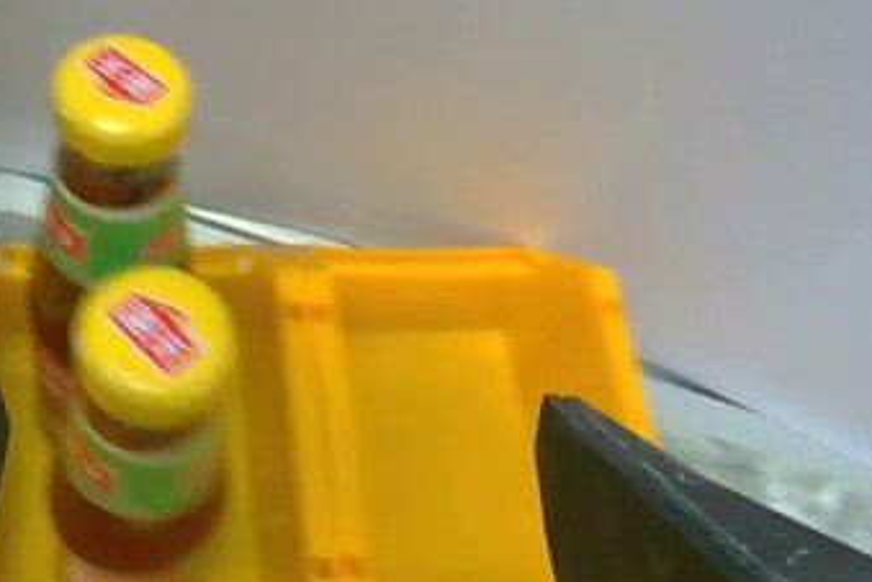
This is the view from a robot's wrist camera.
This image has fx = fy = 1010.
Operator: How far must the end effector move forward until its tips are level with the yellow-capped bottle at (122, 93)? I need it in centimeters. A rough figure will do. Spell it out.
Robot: ten centimetres
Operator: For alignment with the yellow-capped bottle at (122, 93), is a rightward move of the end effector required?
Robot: no
